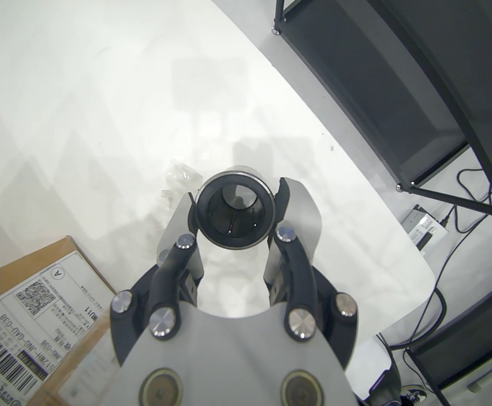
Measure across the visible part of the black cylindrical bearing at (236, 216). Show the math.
Real size ≈ 5.0 cm
Endpoints: (236, 169), (236, 249)
Apparent size = 249 − 169 = 80 px
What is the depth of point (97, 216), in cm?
19.7
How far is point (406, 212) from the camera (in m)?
0.684
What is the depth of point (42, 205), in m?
0.202
